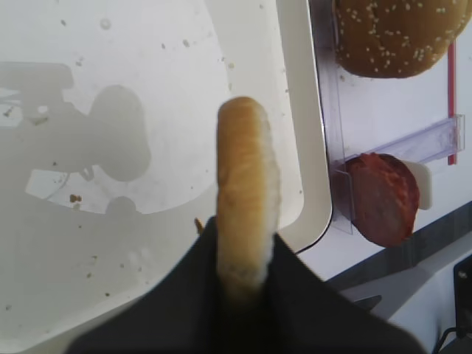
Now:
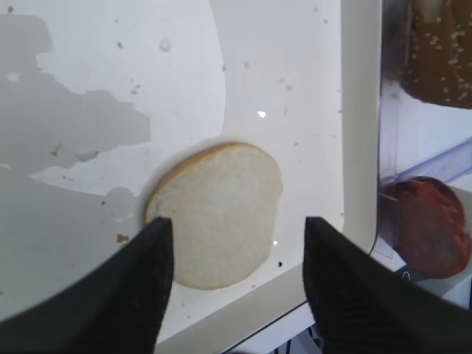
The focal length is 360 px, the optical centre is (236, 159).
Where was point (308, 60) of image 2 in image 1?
[248, 42]
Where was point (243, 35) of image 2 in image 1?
[180, 18]
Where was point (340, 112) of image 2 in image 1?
[287, 91]
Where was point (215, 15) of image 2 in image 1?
out of view
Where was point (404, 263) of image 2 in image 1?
[380, 250]
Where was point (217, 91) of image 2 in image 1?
[159, 67]
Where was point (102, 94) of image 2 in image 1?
[49, 67]
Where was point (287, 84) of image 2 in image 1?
[230, 63]
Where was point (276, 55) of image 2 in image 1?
[214, 37]
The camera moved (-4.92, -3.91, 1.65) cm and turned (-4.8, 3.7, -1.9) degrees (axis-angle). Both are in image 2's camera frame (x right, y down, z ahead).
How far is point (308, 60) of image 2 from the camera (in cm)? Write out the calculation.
Match in image 1: (248, 42)
Lens distortion: small
With the camera's turn undone = (248, 42) rotated by (4.8, -3.7, 1.9) degrees = (229, 8)
Disparity in x = 229 - 308 = -79 px
Pixels from centre = 229 - 236 = -7 px
Depth = (focal length * move right - pixels from centre * move ahead) / disparity = (360 * (-4.92) - (-7) * 1.65) / (-79) = (-1771.2 - (-11.55)) / (-79) = -1759.65 / (-79) = 22.3 cm
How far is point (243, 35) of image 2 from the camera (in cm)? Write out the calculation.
Match in image 1: (180, 18)
Lens distortion: small
With the camera's turn undone = (180, 18) rotated by (4.8, -3.7, 1.9) degrees = (159, -22)
Disparity in x = 159 - 243 = -84 px
Pixels from centre = 159 - 236 = -77 px
Depth = (focal length * move right - pixels from centre * move ahead) / disparity = (360 * (-4.92) - (-77) * 1.65) / (-84) = (-1771.2 - (-127.05)) / (-84) = -1644.15 / (-84) = 19.6 cm
